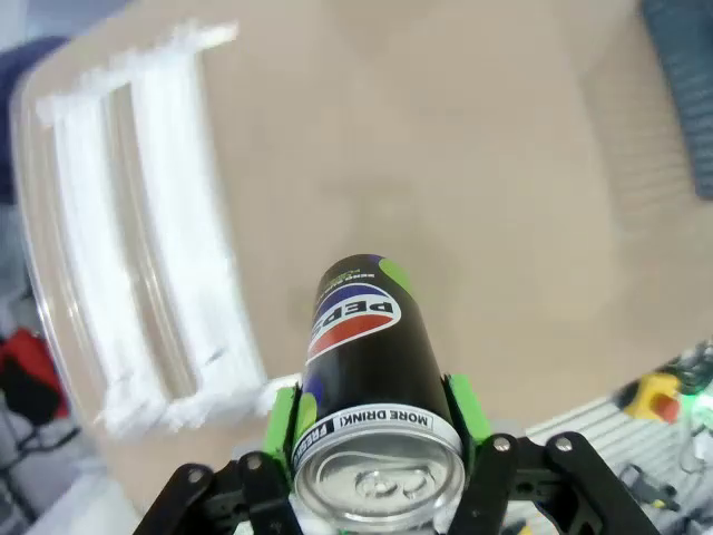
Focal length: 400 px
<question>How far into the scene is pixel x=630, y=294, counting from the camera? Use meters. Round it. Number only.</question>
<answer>0.38</answer>
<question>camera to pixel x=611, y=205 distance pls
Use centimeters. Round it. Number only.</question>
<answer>37</answer>
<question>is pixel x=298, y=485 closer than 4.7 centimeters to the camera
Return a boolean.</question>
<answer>false</answer>
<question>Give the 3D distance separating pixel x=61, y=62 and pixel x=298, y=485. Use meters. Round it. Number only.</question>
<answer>0.52</answer>
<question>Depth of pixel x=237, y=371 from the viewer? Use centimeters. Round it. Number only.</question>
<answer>39</answer>
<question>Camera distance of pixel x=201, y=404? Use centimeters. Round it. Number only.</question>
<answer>39</answer>
